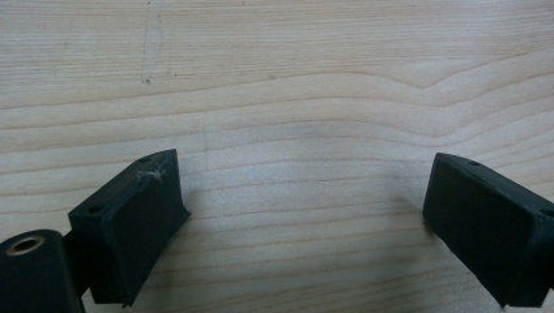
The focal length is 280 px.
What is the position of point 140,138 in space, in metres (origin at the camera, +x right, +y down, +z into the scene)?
(-0.055, -0.007, 0.113)

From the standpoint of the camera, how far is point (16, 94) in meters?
0.122

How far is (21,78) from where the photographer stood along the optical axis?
12.6cm

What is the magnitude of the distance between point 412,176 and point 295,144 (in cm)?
4.6

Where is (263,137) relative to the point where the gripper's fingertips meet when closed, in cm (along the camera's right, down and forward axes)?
(-1.5, -1.5, 0.0)

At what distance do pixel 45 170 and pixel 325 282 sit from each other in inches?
4.36

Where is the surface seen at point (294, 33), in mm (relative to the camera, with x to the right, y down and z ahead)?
(9, -61, 140)

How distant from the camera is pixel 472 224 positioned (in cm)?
6.8

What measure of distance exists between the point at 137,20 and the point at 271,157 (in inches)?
4.06

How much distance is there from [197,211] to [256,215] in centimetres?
2.1

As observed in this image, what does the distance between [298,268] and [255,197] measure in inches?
1.11

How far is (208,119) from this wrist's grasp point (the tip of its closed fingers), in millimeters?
45

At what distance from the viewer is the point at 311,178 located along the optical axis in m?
0.106

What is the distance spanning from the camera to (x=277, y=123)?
4.60 inches

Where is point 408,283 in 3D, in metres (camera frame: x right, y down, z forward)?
(0.042, 0.041, 0.090)

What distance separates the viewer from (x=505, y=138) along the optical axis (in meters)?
0.114

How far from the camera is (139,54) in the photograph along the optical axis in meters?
0.133

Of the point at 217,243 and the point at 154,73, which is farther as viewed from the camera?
the point at 154,73

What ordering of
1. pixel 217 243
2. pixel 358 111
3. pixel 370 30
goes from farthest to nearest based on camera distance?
pixel 370 30 → pixel 358 111 → pixel 217 243

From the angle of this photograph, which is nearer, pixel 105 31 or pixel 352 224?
pixel 352 224

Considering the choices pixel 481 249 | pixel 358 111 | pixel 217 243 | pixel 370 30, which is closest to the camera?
pixel 481 249

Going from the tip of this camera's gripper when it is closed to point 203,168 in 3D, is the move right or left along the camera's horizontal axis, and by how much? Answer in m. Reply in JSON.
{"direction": "left", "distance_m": 0.038}

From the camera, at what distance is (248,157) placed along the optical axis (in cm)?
11.0

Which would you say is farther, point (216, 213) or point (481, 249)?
point (216, 213)

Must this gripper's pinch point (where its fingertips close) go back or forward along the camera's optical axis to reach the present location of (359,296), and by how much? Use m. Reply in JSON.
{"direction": "back", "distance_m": 0.025}

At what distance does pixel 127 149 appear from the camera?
0.364 ft

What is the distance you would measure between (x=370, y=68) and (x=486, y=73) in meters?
0.053
